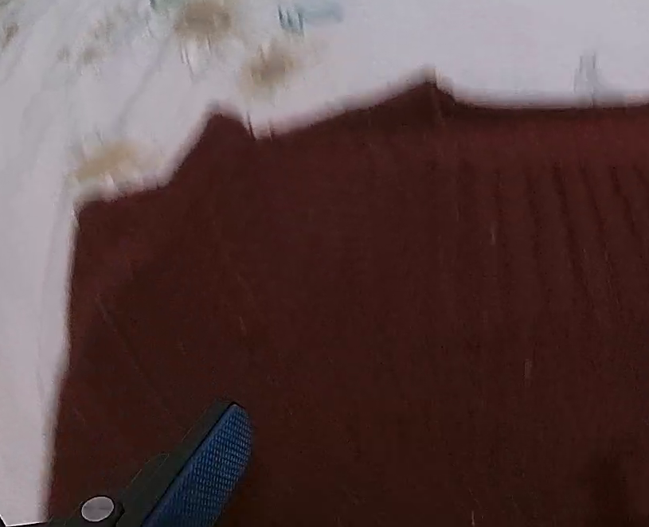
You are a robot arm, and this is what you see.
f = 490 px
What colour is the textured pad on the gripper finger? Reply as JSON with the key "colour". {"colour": "blue"}
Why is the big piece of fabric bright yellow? The big piece of fabric is not yellow; it is dark red.
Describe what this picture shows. A dark red piece of fabric lies on a pale surface with blurry tan and bluish-green marks, with part of a gripper at the lower left.
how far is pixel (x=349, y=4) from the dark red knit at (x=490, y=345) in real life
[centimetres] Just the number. 28
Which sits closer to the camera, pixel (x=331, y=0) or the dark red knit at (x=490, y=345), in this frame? dark red knit at (x=490, y=345)
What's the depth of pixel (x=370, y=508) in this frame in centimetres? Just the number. 13
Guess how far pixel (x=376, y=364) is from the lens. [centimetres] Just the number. 16
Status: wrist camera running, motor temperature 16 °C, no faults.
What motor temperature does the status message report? 16 °C
